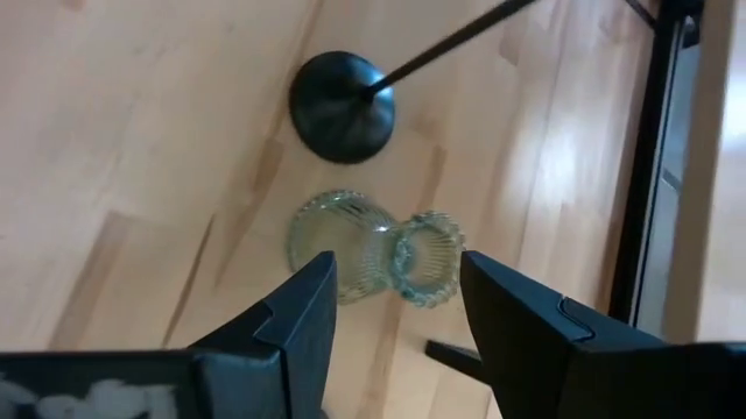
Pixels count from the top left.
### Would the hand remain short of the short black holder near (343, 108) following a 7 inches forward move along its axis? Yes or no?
No

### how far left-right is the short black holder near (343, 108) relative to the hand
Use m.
0.027 metres left or so.

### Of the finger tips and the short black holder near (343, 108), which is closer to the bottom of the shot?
The finger tips are closer to the bottom edge than the short black holder near (343, 108).

